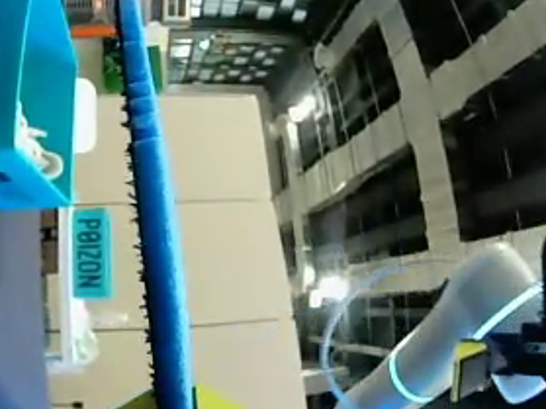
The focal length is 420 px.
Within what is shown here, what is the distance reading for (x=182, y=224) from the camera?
2466 millimetres

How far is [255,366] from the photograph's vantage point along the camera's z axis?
2.215m

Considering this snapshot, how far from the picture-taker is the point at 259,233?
102.27 inches

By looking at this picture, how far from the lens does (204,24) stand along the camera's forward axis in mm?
8068

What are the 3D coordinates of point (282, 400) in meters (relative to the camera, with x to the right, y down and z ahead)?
(0.094, 1.098, 2.168)

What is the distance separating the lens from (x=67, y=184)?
66.4 centimetres

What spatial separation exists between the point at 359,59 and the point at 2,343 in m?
7.602

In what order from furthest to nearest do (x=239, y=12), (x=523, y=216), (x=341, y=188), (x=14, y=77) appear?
(x=239, y=12) → (x=341, y=188) → (x=523, y=216) → (x=14, y=77)

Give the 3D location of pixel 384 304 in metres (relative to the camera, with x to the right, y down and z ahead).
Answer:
(1.872, 1.580, 6.489)

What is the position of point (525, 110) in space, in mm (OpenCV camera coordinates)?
(3323, -1215, 4535)

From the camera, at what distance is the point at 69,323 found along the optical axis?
1.526 meters

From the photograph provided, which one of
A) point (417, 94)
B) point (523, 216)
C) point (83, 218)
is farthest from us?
point (417, 94)

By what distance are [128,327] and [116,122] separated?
1.331 metres

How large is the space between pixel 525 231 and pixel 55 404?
5.166 meters

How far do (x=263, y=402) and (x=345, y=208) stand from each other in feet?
18.991

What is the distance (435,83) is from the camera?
5.631 m

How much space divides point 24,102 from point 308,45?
8.850m

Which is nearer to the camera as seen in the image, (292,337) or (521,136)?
(292,337)

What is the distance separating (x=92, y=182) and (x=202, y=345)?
117.4cm

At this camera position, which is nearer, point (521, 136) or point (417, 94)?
point (521, 136)

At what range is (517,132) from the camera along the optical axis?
15.314 feet

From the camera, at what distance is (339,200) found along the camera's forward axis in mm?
7762

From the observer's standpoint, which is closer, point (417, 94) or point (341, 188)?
point (417, 94)
